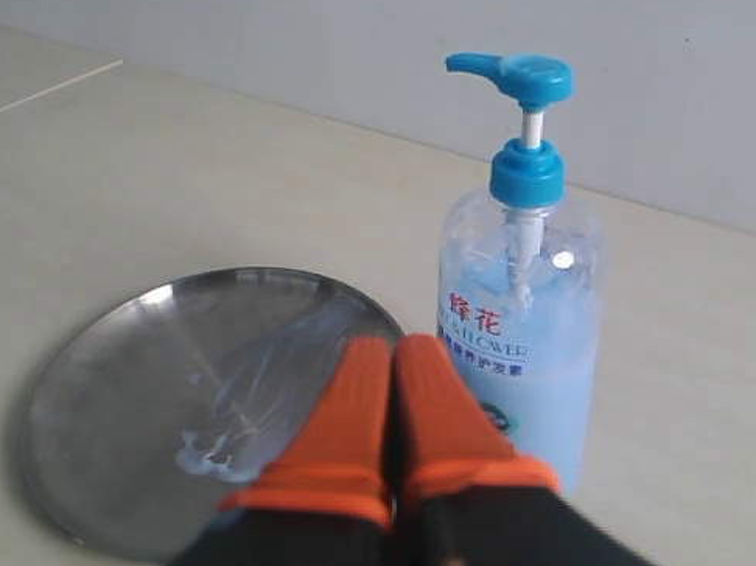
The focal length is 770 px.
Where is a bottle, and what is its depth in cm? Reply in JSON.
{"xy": [520, 305], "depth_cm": 36.6}
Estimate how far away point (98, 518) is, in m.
0.450
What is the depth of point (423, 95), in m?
0.811
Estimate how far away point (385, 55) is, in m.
0.815
